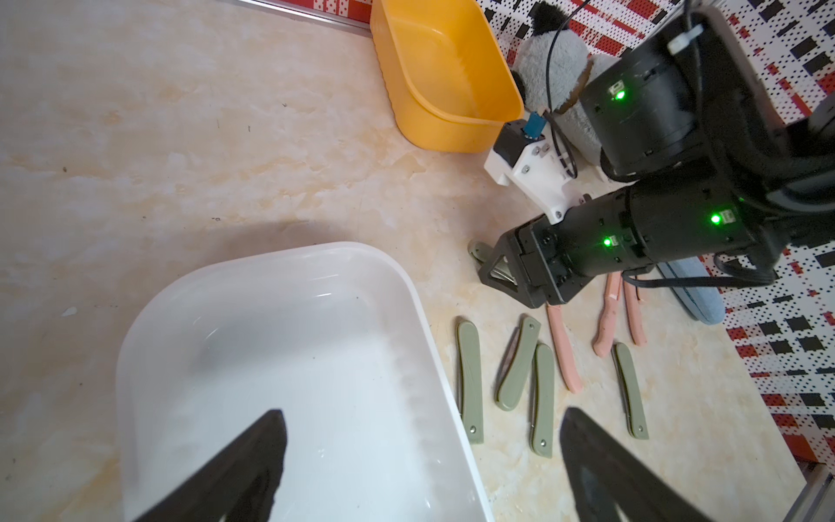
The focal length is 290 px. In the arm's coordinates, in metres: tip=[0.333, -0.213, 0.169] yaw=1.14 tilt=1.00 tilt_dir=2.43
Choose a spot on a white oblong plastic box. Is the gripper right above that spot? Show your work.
White oblong plastic box: pixel (297, 330)
Where the gripper would land: (340, 419)
Error right in the picture ≈ -0.042 m
Error up in the picture ≈ 0.060 m
Picture right, in the arm's axes = (cos(yaw), sin(yaw)) = (cos(1.14), sin(1.14)) = (0.418, 0.909)
Picture up, in the arm's axes = (-sin(yaw), cos(yaw)) = (-0.909, 0.418)
Move = error right * picture right + error up * picture up = -0.042 * (0.418, 0.909) + 0.060 * (-0.909, 0.418) = (-0.072, -0.013) m
New position = tip + move = (0.333, -0.213) + (-0.072, -0.013) = (0.261, -0.226) m
Distance to move = sqrt((-0.072)^2 + (-0.013)^2) = 0.073 m
Lined up (within 0.02 m)? 0.073 >= 0.02, so no
